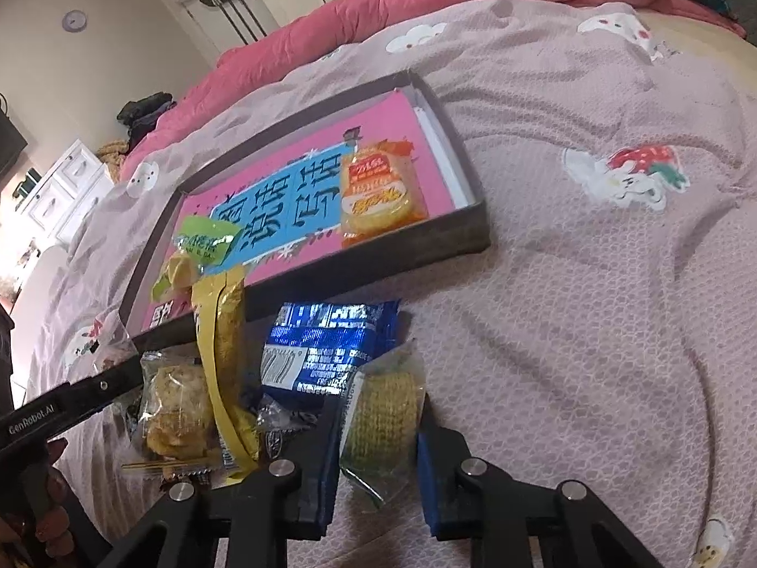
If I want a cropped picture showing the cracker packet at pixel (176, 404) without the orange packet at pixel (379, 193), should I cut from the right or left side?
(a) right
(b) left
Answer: a
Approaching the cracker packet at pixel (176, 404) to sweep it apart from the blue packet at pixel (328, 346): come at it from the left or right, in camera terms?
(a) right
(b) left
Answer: a
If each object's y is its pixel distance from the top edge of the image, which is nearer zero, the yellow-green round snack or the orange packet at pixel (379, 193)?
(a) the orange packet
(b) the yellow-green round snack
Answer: a
